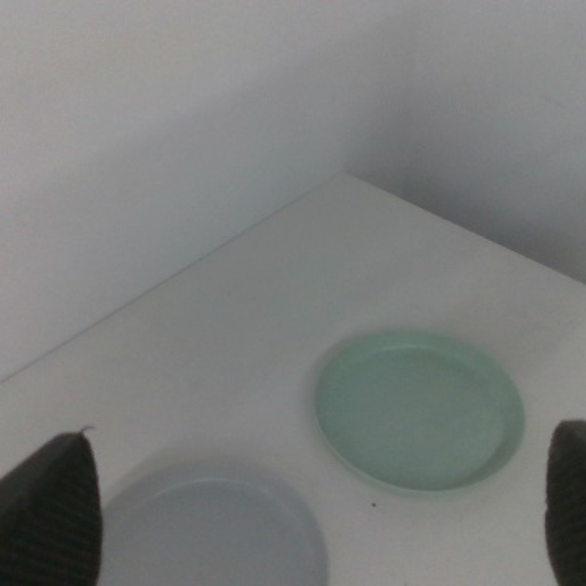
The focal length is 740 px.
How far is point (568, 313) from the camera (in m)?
0.764
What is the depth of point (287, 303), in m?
0.784
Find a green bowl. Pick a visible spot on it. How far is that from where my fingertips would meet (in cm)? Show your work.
Where the fingertips would meet: at (329, 473), depth ≈ 11.9 cm
Green bowl: at (419, 404), depth ≈ 67.4 cm
Ahead = object depth - fingertip depth = 67.4 - 11.9 = 55.5 cm
Right of the fingertips ≈ 10.0 cm
Down from the fingertips ≈ 7.0 cm
Total distance = √(ahead² + right² + down²) = √(55.5² + 10.0² + 7.0²) = 56.8 cm
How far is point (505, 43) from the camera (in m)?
0.886
